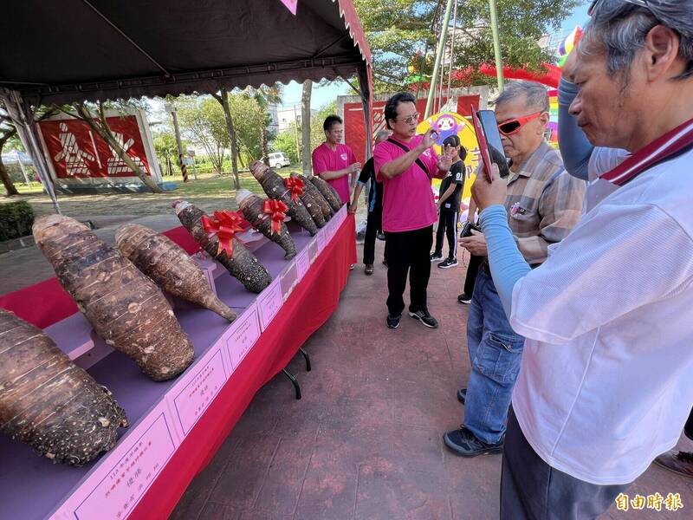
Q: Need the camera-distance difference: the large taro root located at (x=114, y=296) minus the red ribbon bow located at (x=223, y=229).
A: -36.6 centimeters
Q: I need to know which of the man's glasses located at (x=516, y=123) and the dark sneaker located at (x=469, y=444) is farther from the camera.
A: The dark sneaker
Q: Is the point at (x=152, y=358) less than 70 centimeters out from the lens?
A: No
